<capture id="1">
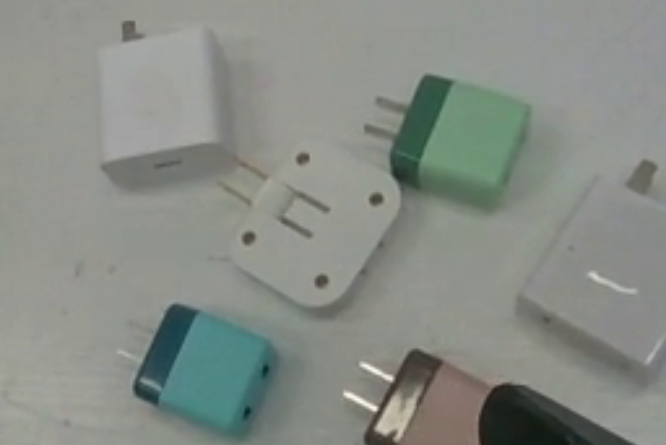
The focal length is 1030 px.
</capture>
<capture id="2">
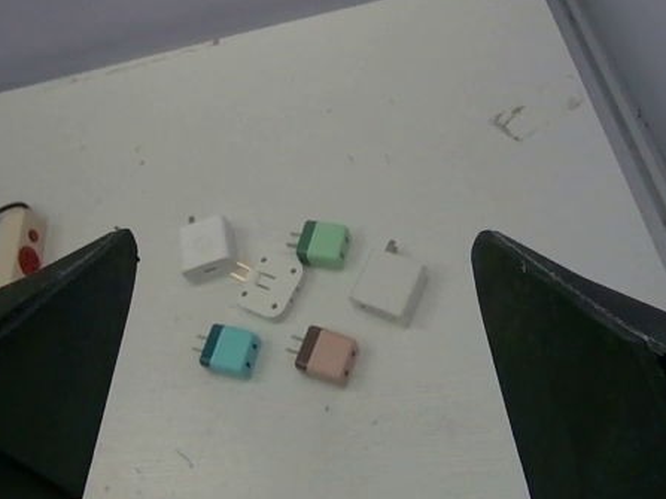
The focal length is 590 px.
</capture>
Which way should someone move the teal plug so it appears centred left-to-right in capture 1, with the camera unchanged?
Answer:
right
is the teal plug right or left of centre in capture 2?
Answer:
left
